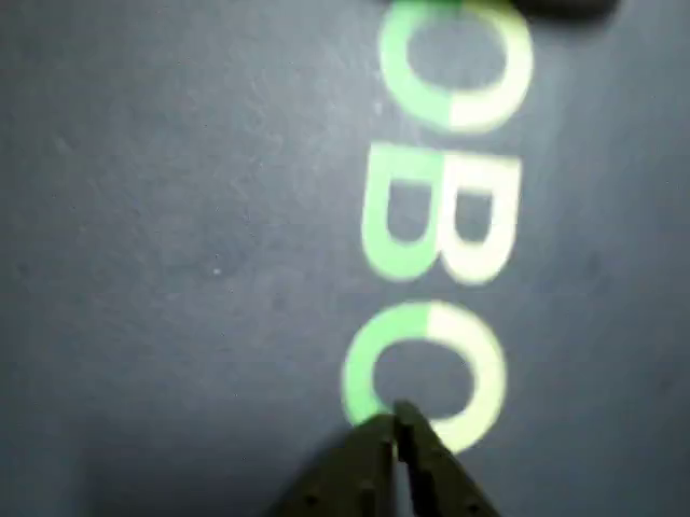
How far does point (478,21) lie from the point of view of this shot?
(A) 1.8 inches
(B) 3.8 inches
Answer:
(B)
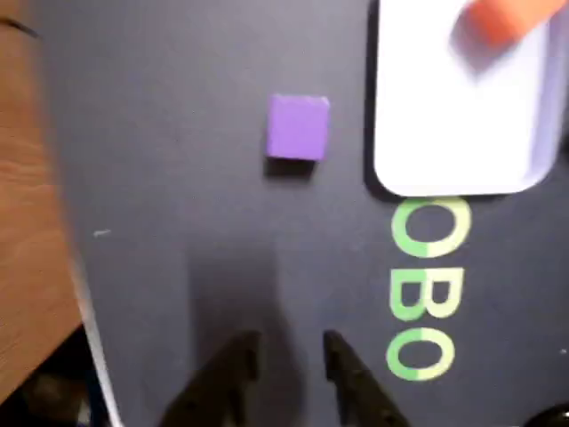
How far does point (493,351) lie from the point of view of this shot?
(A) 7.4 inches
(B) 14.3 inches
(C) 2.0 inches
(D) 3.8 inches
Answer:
(A)
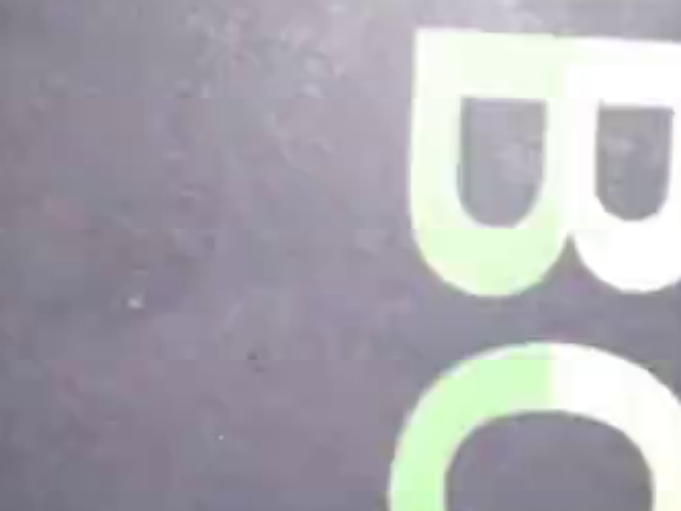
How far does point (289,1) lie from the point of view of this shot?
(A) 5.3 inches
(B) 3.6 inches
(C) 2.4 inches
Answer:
(B)
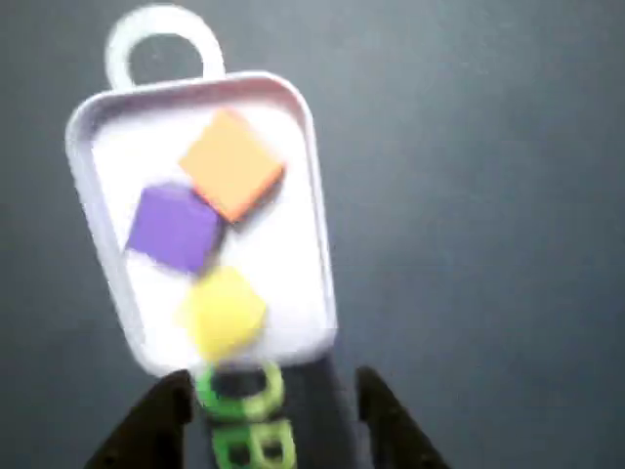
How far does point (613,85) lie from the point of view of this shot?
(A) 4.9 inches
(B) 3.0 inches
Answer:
(A)
